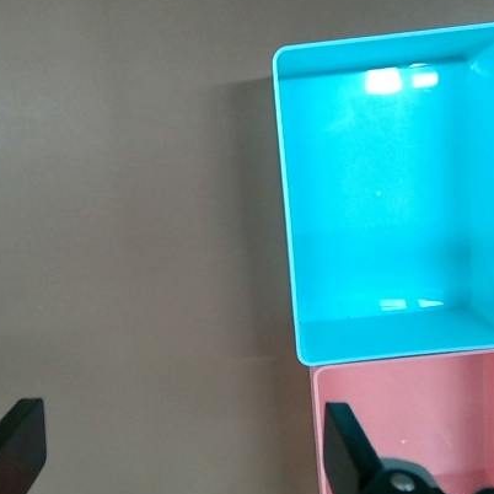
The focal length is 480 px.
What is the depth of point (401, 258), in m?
0.581
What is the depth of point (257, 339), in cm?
60.0
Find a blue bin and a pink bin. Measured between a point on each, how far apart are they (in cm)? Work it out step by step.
Blue bin: at (404, 129), depth ≈ 55.5 cm
Pink bin: at (456, 414), depth ≈ 61.3 cm
Gap in the image plane ≈ 36.8 cm
Depth gap = 61.3 - 55.5 = 5.8 cm
Straight-line distance = √(gap in the image plane² + depth gap²) = √(36.8² + 5.8²) = 37.3 cm
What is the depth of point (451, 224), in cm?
57.2
